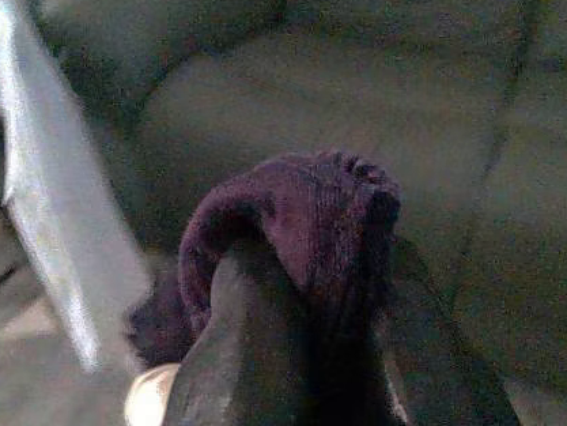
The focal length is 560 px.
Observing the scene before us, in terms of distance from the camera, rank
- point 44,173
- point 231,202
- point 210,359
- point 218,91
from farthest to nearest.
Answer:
point 218,91, point 44,173, point 231,202, point 210,359

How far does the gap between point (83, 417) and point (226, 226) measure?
0.955m

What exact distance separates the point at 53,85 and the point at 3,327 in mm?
580

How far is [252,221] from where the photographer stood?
0.258 ft

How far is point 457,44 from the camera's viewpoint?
102.4 cm

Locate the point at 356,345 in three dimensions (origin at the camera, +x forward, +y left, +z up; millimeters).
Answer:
(67, -9, -16)

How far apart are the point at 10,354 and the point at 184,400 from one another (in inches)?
43.09

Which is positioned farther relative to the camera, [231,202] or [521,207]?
[521,207]

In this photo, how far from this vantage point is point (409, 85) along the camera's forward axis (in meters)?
0.888

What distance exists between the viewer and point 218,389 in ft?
0.188

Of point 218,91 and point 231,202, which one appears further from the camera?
point 218,91

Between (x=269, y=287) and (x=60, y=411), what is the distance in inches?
38.88

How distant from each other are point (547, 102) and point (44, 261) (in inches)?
30.22

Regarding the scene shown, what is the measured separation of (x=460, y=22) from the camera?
1.015 metres

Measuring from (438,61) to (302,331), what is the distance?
97.4 centimetres

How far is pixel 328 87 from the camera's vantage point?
890mm

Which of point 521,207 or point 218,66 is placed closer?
point 521,207

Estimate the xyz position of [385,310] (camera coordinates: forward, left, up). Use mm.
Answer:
(65, -12, -12)

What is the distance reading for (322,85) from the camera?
893 millimetres

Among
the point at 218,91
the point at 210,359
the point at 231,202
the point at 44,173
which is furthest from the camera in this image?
the point at 218,91

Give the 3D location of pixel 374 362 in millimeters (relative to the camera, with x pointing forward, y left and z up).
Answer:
(61, -10, -17)

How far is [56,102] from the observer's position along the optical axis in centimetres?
69.1

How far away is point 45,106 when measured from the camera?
0.652m
